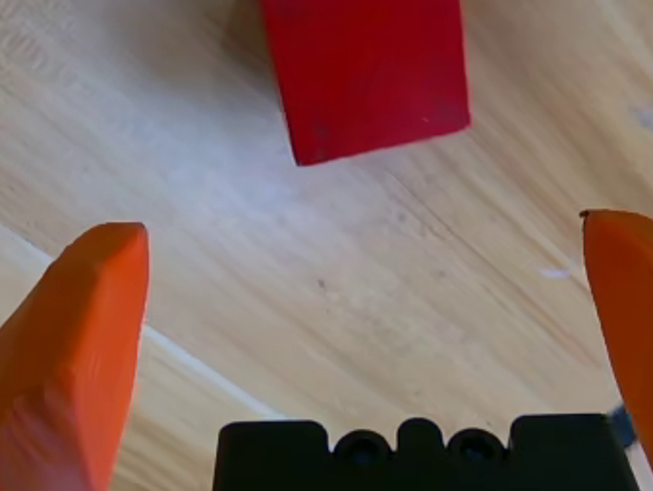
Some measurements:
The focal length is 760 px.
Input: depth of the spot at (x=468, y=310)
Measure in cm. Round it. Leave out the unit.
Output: 24
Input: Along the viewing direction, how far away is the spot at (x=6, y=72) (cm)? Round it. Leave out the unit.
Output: 19
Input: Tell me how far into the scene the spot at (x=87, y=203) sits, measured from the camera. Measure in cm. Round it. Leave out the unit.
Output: 21
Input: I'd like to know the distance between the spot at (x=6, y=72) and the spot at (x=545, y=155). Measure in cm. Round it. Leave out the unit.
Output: 15
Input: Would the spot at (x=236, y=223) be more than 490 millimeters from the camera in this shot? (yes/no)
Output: no
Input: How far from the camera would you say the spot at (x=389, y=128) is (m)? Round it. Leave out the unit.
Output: 0.16
